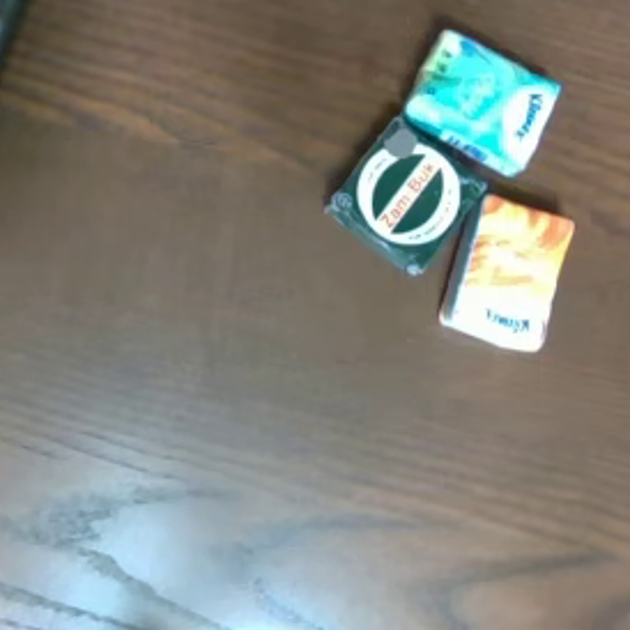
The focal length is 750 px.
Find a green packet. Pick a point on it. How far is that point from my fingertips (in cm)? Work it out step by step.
Where the fingertips would meet: pixel (294, 524), depth ≈ 9.5 cm
Green packet: pixel (405, 198), depth ≈ 40.0 cm
Forward = object depth − fingertip depth = 40.0 − 9.5 = 30.5 cm
Right of the fingertips ≈ 5.6 cm
Down from the fingertips ≈ -6.7 cm
Distance = √(forward² + right² + down²) = √(30.5² + 5.6² + (-6.7)²) = 31.7 cm
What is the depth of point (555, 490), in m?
0.421
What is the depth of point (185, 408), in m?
0.408
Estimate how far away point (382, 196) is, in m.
0.400
